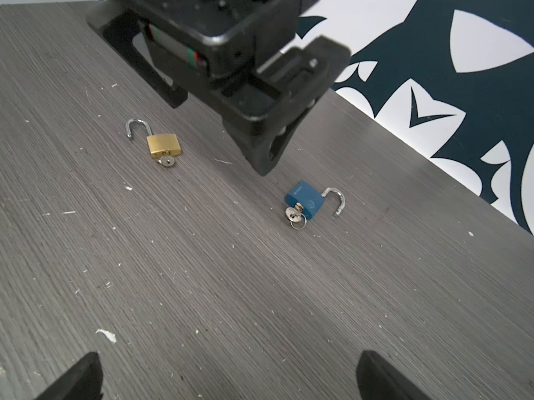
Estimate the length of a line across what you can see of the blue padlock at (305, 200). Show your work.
True span ≈ 3.6 cm
Edge pixels: (292, 189), (317, 210)
Span in pixels = √((317 − 292)² + (210 − 189)²) = 33 px
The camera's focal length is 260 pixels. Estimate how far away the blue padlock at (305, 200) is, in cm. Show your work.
Depth = focal length × true span / span in pixels = 260 × 3.6 / 33 = 28.4 cm
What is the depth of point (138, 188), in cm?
27.7
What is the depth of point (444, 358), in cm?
25.1
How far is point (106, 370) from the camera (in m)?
0.183
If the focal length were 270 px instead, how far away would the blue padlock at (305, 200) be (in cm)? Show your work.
Depth = focal length × true span / span in pixels = 270 × 3.6 / 33 = 29.5 cm
